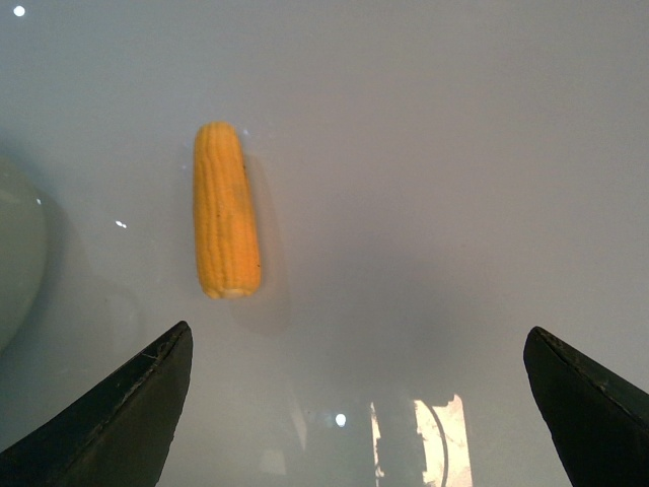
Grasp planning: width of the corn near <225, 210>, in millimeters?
approximately 49 mm

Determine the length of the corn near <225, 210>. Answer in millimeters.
approximately 156 mm

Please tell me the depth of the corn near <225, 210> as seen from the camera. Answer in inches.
approximately 12.6 in

